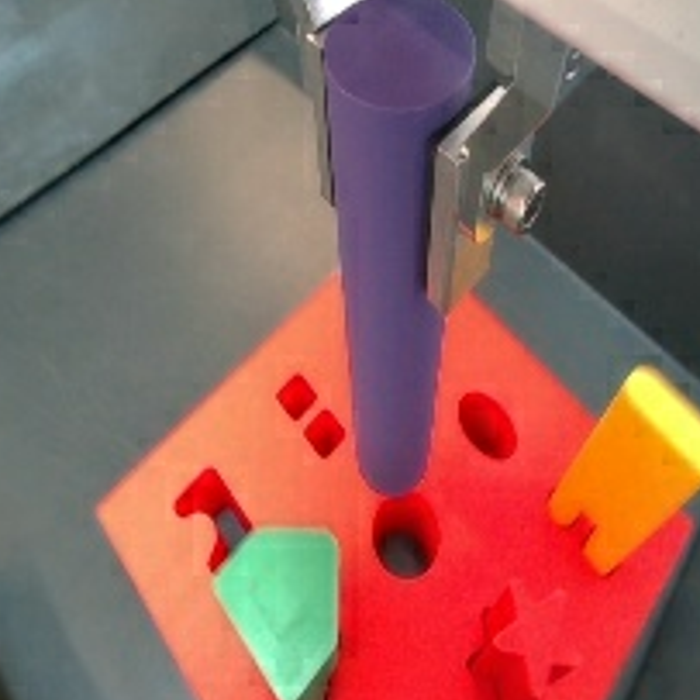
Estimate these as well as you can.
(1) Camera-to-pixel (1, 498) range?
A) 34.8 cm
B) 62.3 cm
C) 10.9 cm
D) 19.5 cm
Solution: A
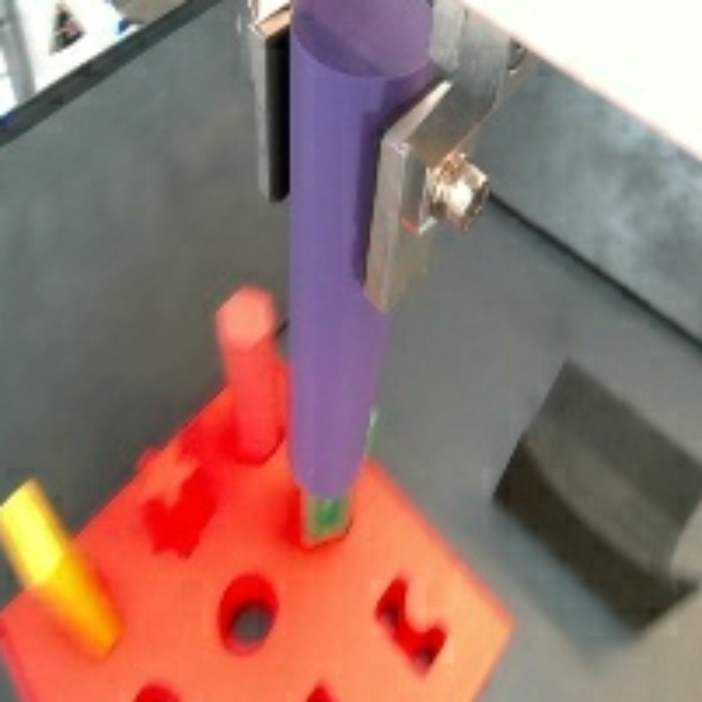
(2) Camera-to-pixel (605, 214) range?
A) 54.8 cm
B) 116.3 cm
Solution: A
